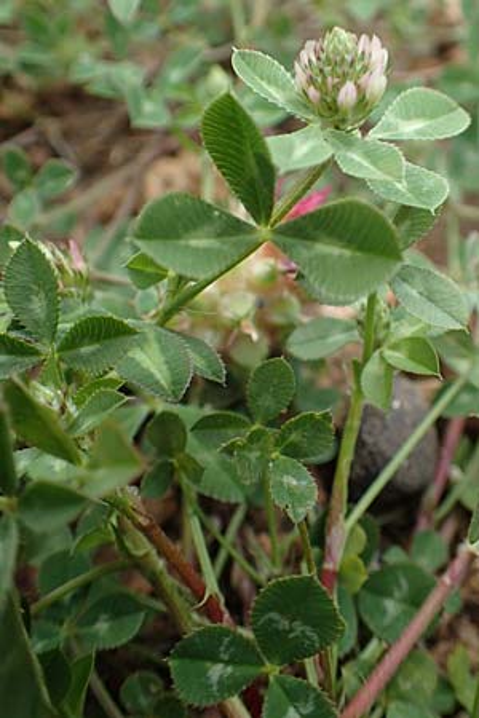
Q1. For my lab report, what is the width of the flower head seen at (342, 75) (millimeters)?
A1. It measures about 12 mm.

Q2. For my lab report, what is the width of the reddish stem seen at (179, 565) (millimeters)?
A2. It measures about 2 mm.

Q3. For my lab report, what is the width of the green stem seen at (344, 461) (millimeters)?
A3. It measures about 2 mm.

